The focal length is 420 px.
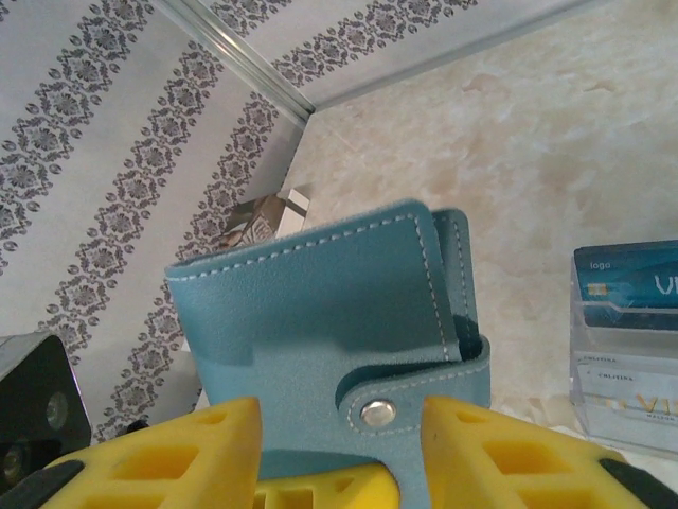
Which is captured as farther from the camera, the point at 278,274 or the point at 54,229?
the point at 54,229

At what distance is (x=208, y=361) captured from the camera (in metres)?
0.111

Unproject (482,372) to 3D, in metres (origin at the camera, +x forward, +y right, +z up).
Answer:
(0.110, 0.038, -0.030)

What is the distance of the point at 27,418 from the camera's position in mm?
104

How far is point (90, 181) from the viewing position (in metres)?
0.606

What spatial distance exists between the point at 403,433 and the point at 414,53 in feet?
2.112

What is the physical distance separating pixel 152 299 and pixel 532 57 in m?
0.634

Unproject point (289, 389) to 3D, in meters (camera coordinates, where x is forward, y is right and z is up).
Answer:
(0.113, -0.013, -0.035)

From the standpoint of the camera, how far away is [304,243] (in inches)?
3.90

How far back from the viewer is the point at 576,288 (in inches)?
11.33

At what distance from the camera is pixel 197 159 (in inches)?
28.30

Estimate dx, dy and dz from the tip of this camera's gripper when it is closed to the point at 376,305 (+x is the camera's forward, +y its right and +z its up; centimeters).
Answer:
(1.0, 0.9, 2.4)

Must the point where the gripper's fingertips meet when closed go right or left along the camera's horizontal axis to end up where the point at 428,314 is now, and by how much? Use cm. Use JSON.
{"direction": "right", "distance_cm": 2.2}

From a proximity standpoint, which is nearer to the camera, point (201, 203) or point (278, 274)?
point (278, 274)

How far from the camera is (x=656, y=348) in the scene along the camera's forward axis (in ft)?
0.850

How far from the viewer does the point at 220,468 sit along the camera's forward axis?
65mm

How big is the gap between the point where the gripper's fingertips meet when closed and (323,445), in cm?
3.4

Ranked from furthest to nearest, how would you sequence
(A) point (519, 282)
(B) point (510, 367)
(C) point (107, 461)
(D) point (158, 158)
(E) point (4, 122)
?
(D) point (158, 158) > (E) point (4, 122) > (A) point (519, 282) > (B) point (510, 367) > (C) point (107, 461)

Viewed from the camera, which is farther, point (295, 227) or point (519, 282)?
point (295, 227)

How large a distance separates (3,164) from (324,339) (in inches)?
24.70

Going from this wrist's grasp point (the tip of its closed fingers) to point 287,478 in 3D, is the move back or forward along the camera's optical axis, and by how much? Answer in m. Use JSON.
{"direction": "forward", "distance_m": 0.032}

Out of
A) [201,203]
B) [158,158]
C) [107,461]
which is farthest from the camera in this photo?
[201,203]

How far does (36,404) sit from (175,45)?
2.375 ft

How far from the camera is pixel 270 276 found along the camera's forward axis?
102mm

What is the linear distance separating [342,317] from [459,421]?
38mm

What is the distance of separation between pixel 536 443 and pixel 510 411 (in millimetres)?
302

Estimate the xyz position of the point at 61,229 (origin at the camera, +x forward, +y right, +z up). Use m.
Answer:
(0.583, -0.392, 0.041)
